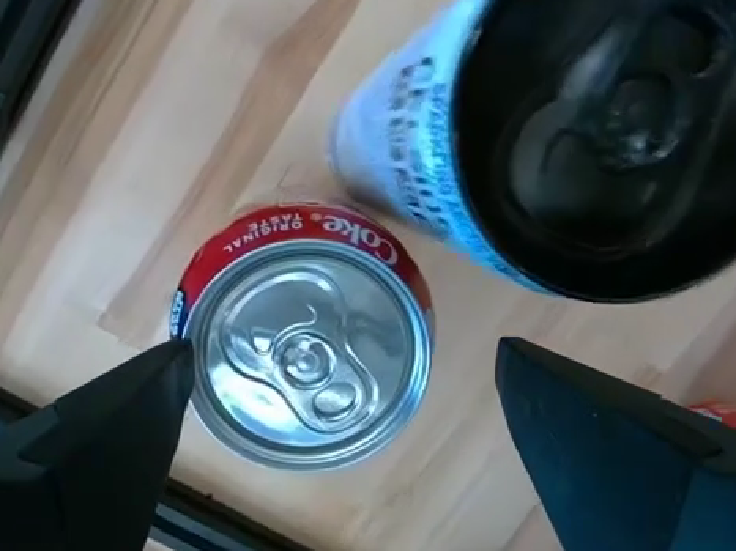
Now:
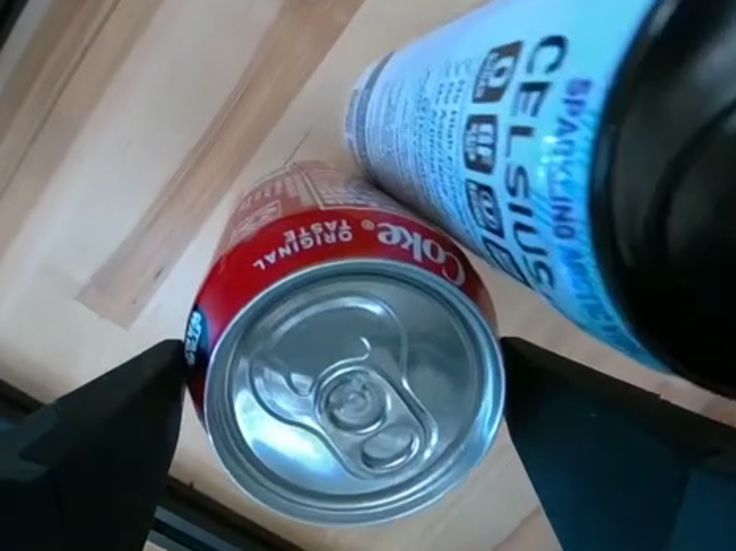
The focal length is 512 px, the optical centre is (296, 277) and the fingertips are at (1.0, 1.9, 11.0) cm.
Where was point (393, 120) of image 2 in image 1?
[353, 136]
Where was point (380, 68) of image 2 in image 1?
[348, 99]
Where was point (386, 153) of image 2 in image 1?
[349, 165]
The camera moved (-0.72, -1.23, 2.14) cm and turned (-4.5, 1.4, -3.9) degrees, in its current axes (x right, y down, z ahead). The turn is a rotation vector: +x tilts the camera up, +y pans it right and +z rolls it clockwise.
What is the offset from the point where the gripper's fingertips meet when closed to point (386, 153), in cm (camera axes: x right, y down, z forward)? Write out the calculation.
Same point in image 1: (349, 165)
Lens distortion: small
Corrected for the turn = (349, 165) rotated by (4.5, -1.4, 3.9) degrees = (346, 126)
Shift in x = 346 - 386 = -40 px
Pixels from centre = 346 - 296 = 50 px
Depth = (focal length · move right - pixels from centre · move ahead) / shift = (512 · (-0.72) - 50 · 2.14) / (-40) = (-368.64 - 107) / (-40) = -475.64 / (-40) = 11.9 cm
Right of the camera = (x - centre x) · depth / focal length = (386 - 296) · 11.9 / 512 = 2.1 cm
Down from the camera = (y - centre y) · depth / focal length = (153 - 277) · 11.9 / 512 = -2.9 cm
From the fingertips = (right, down, depth) - fingertips = (2.1, -2.9, 11.9) - (1.0, 1.9, 11.0) = (1.1, -4.8, 0.9) cm
If I closed now, would that point be between the fingertips? no
